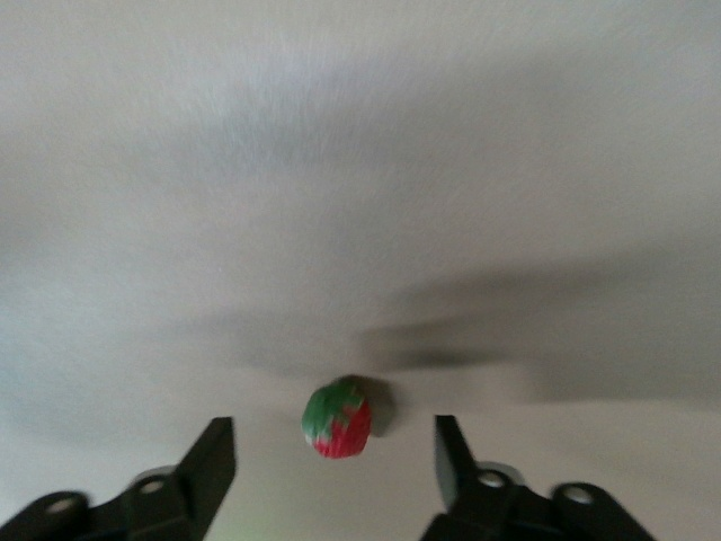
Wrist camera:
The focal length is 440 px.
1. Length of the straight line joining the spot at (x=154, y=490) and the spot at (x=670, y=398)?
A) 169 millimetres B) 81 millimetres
A
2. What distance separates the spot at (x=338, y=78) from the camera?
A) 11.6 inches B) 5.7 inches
B
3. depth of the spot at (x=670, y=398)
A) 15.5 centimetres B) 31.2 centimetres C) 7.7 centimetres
A
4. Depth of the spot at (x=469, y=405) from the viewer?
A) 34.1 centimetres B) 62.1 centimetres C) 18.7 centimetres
C
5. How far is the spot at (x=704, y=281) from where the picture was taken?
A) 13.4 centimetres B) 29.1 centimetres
A
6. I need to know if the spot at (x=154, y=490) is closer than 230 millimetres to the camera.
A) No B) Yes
B
